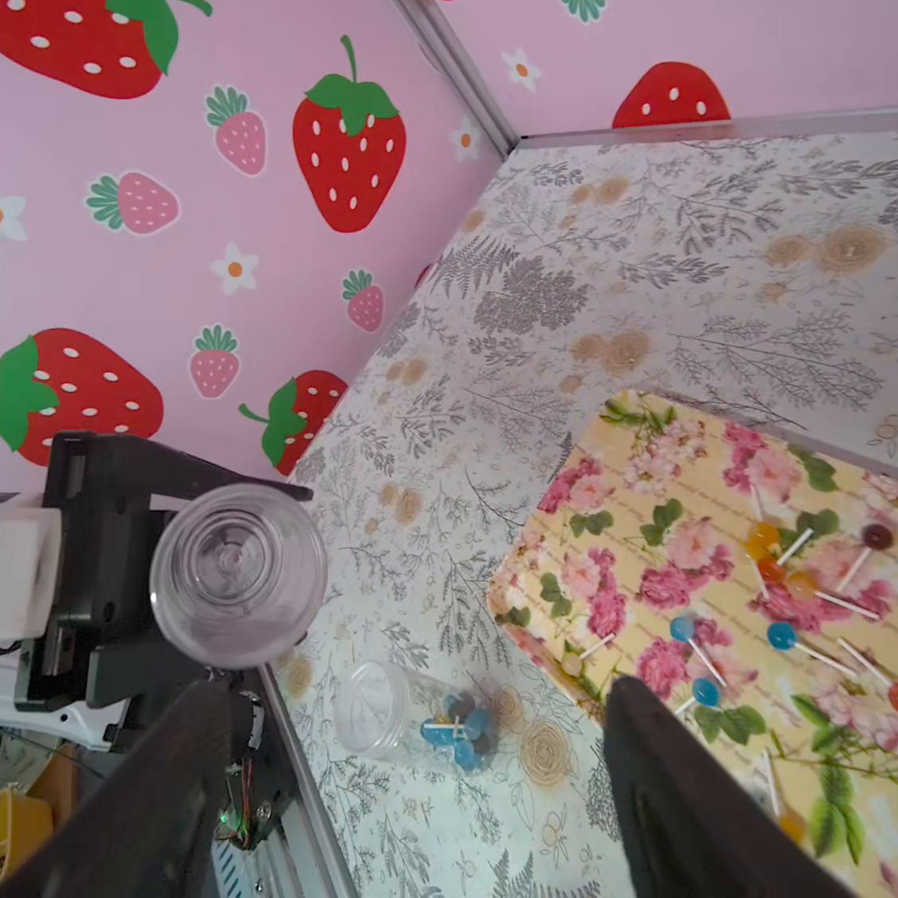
As a diptych made by cutting this image in two, which panel omits the candies located at (x=878, y=536), right or left?
Answer: left
To find the candies located at (x=878, y=536) in a copy of this photo flipped top-to-bottom, should you look on the left or right?
Answer: right
